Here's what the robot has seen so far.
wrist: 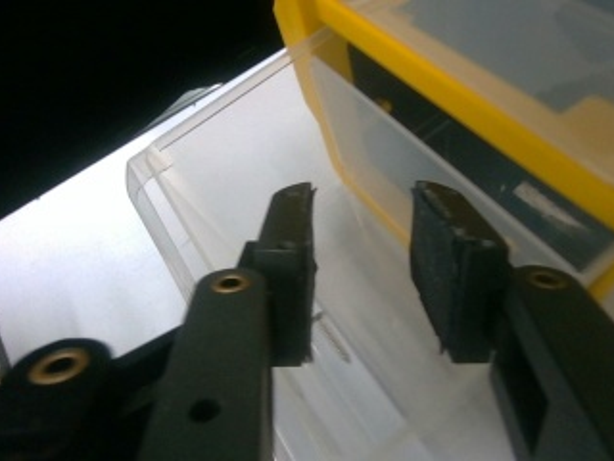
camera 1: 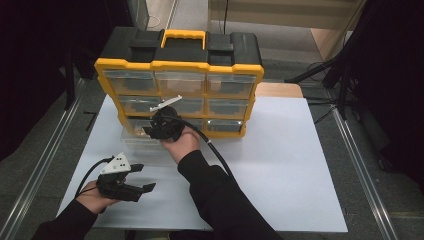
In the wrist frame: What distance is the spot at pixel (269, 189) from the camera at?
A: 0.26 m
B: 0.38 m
A
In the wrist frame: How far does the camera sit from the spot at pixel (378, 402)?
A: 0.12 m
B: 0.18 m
B
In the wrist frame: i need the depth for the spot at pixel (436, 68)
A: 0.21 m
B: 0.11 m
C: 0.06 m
B
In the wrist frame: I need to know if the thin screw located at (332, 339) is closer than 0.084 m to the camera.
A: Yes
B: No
B
